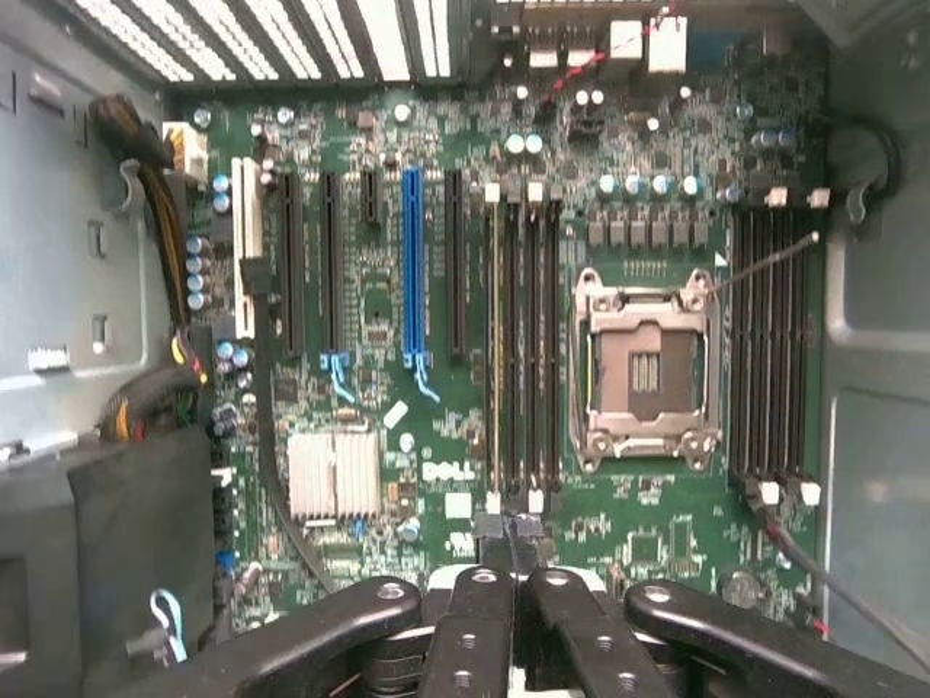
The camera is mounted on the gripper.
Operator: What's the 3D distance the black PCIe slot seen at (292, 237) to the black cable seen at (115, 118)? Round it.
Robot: 9 cm
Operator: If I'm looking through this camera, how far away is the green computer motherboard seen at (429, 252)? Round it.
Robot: 29 cm
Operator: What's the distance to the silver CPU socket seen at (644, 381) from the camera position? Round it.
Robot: 29 cm
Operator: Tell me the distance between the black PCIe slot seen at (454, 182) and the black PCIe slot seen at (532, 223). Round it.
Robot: 4 cm
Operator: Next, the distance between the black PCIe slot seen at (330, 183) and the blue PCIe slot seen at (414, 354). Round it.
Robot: 9 cm
